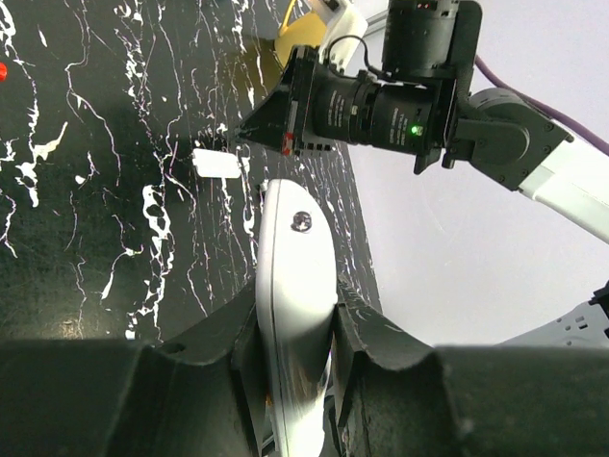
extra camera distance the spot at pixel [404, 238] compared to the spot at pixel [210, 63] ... 415 millimeters
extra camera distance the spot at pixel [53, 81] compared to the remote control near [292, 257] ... 153 millimeters
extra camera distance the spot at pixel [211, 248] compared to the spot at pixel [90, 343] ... 312 millimeters
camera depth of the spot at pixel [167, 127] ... 332 millimeters
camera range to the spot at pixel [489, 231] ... 759 millimeters
